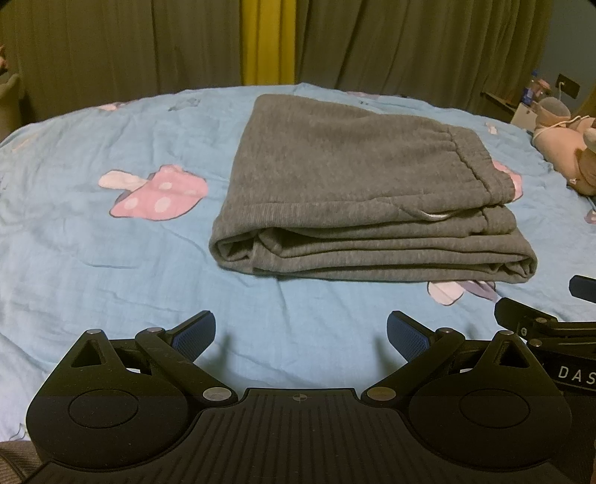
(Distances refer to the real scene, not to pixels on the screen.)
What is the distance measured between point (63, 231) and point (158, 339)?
0.261 metres

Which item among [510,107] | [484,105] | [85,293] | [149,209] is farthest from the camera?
[484,105]

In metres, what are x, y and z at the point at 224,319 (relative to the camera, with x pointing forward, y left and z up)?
(0.199, 0.056, -0.053)

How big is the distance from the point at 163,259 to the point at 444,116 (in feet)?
2.168

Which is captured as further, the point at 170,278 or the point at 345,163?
the point at 345,163

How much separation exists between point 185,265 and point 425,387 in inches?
8.34

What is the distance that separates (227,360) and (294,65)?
1209mm

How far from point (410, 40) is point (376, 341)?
4.537 ft

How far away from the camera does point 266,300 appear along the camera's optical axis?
0.214 metres

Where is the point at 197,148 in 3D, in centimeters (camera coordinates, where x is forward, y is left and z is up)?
(34.7, 13.9, 13.7)

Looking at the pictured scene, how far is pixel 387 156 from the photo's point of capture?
0.292m

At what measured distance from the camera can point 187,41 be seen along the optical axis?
897 mm

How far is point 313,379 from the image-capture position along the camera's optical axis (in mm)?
175

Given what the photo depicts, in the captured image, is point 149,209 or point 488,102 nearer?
point 149,209

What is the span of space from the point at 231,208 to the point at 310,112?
0.184 metres

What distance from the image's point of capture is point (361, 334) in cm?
20.1

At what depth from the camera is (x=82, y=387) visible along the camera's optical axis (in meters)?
0.049

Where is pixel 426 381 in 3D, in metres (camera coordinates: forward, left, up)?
(0.064, -0.035, -0.036)

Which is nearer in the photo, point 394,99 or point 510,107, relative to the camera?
point 394,99

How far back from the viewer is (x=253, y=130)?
278mm

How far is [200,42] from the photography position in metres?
0.909

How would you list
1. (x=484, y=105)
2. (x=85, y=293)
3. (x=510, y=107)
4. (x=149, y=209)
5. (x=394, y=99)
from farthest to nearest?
(x=484, y=105)
(x=510, y=107)
(x=394, y=99)
(x=149, y=209)
(x=85, y=293)

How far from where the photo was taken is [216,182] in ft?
0.990
